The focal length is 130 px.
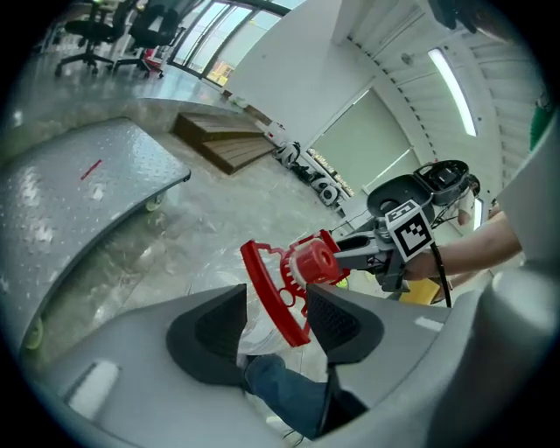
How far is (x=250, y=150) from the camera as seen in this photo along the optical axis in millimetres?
1454

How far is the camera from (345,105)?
2008 millimetres

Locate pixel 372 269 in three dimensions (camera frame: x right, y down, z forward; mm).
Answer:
(183, 95, 221)

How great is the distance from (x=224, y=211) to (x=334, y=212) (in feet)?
8.308

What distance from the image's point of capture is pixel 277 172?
6.137 feet

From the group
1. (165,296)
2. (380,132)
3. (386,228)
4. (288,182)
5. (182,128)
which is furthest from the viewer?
(380,132)

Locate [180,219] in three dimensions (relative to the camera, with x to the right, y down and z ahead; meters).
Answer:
(-0.487, -0.013, 0.565)

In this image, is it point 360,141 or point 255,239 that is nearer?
point 255,239

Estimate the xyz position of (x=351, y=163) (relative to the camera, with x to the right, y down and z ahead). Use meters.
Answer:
(1.701, -1.389, 2.755)

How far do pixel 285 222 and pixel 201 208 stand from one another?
707mm

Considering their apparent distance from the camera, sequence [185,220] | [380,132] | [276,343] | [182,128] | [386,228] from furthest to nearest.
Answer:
1. [380,132]
2. [182,128]
3. [185,220]
4. [276,343]
5. [386,228]

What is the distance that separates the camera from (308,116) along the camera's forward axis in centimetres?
226.3

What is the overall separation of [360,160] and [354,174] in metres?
0.370

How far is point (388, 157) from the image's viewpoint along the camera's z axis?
2.442m

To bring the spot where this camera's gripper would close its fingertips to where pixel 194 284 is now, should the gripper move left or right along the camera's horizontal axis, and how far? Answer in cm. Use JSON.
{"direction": "left", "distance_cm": 35.0}

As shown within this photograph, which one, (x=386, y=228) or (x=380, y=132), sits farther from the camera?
(x=380, y=132)

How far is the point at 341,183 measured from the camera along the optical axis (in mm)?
3082

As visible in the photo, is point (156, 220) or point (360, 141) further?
point (360, 141)

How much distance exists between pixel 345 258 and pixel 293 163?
230.9 cm

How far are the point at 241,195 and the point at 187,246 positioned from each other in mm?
585

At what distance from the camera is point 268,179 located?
1487 millimetres

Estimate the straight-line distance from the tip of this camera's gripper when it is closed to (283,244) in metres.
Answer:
0.873

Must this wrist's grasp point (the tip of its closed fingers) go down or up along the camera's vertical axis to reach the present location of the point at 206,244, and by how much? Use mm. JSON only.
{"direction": "down", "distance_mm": 58}

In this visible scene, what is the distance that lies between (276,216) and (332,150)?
2524mm

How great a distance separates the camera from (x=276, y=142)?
249.1cm

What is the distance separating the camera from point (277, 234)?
3.292ft

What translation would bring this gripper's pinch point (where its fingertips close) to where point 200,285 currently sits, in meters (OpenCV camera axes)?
(-0.331, 0.211, 0.357)
